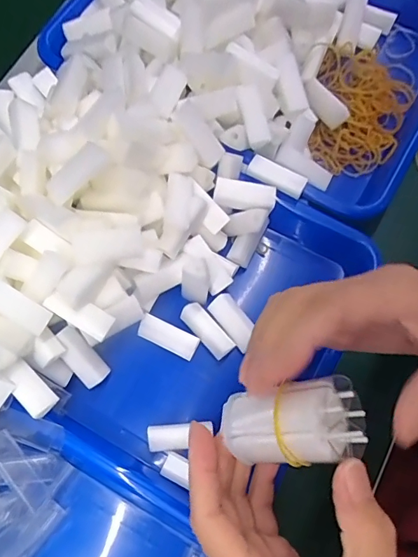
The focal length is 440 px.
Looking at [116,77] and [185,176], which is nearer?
[185,176]

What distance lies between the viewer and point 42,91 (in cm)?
37.1

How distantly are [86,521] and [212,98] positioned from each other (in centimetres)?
32.3

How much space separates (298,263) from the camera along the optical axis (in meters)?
0.37

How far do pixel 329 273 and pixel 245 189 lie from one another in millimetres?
97

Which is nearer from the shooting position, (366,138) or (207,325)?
(207,325)

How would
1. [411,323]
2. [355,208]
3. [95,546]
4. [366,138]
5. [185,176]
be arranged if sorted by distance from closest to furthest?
[411,323], [95,546], [185,176], [355,208], [366,138]

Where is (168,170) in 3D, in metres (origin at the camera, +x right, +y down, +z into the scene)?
(-0.031, -0.078, 0.339)

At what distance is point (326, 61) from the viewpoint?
445mm

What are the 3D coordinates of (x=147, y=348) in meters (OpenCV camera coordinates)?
(-0.047, 0.054, 0.327)

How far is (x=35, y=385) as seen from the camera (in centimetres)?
26.8

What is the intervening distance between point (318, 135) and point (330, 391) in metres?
0.28

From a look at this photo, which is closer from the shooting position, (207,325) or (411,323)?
(411,323)

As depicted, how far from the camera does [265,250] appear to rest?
37.2 cm

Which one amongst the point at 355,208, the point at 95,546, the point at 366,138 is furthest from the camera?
the point at 366,138

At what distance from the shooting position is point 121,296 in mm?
308

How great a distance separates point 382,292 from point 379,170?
0.762 ft

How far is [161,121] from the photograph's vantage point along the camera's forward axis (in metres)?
0.33

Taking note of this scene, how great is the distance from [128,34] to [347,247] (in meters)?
0.25

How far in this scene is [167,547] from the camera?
276 millimetres

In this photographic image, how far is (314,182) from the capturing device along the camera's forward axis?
37.0 centimetres

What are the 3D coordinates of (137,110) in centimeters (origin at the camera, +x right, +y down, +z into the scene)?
(-5.2, -11.6, 32.6)

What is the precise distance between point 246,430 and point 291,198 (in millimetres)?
202
